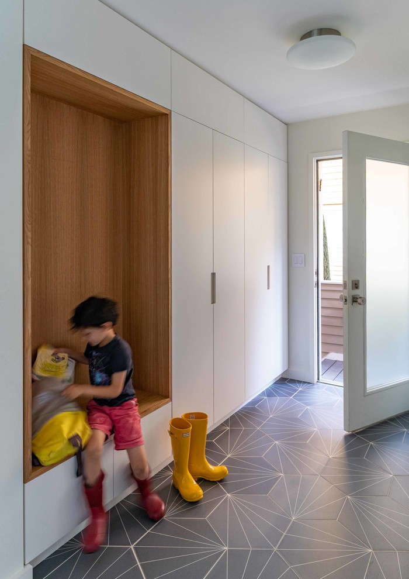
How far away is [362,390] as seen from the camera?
303cm

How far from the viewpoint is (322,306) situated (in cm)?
540

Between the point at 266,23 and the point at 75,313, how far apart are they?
1786 mm

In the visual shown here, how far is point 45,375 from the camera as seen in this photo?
202cm

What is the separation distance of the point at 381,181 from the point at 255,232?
1.01 metres

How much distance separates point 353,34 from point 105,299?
6.49 feet

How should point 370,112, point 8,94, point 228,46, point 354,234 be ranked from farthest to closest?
point 370,112, point 354,234, point 228,46, point 8,94

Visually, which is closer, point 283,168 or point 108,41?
point 108,41

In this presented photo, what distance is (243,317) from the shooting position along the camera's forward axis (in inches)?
131

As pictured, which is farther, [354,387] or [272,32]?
[354,387]

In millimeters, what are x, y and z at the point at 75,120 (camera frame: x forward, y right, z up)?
(2273, -697, 907)

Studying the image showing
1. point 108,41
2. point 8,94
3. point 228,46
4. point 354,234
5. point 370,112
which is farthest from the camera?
point 370,112

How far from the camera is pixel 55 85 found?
6.42 feet

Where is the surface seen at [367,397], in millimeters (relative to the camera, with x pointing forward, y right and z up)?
(3062, 1184, -782)

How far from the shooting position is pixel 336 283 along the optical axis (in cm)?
528

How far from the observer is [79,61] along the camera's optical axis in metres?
1.84

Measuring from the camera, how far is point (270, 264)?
3.78m

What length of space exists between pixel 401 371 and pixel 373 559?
183 centimetres

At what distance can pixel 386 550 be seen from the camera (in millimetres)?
1829

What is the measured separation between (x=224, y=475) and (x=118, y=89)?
2115mm

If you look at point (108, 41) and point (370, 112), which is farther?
point (370, 112)

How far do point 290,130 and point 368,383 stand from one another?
2448mm

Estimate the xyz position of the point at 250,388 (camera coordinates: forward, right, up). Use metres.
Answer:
(3.49, 0.38, -0.82)
